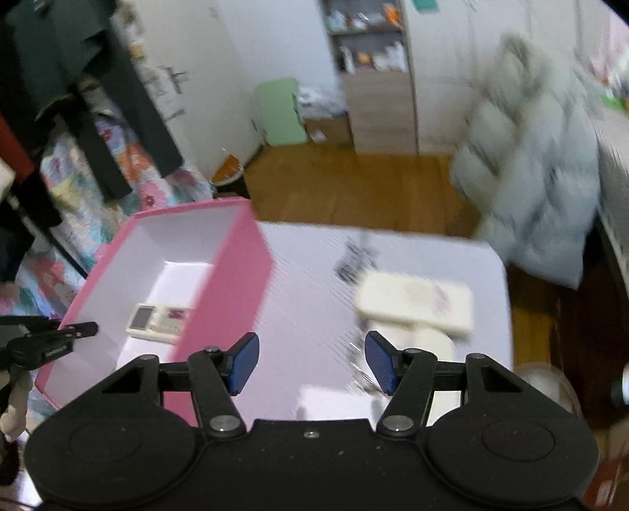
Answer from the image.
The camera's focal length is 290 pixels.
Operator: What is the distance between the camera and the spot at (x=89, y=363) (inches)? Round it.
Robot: ~11in
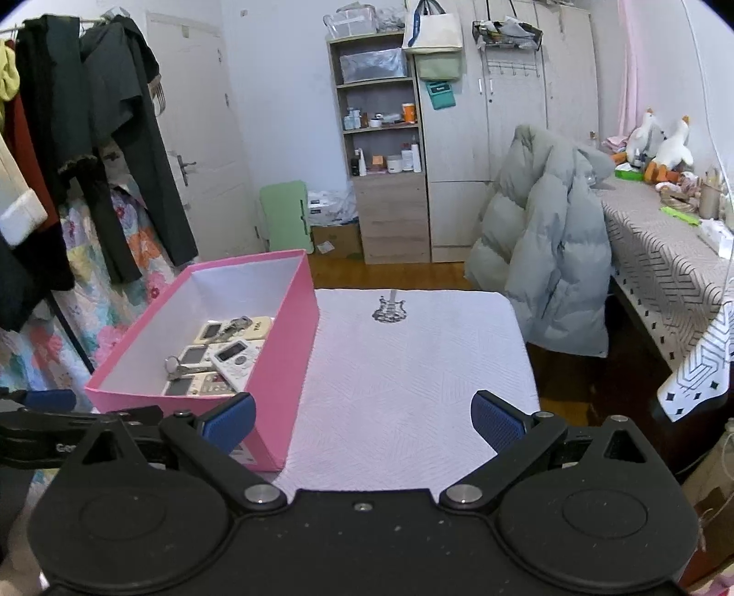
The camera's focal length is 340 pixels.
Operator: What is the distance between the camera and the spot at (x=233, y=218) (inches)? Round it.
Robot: ~89in
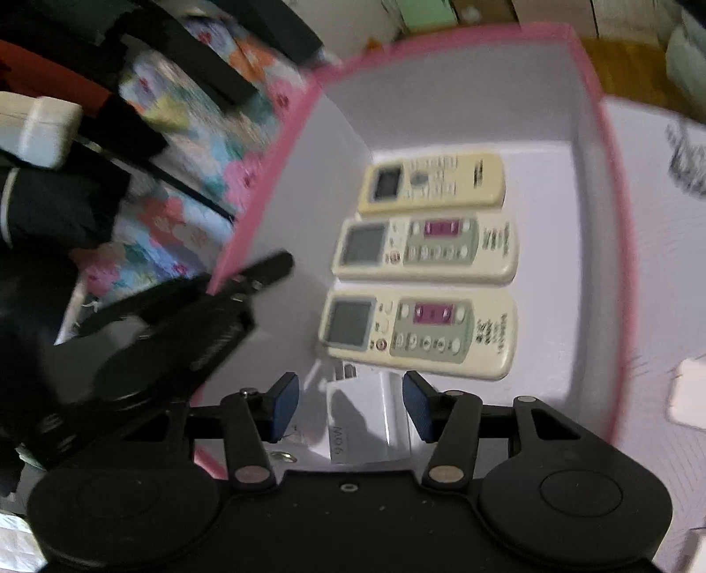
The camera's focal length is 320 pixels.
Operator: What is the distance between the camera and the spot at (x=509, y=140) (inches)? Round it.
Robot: ~9in
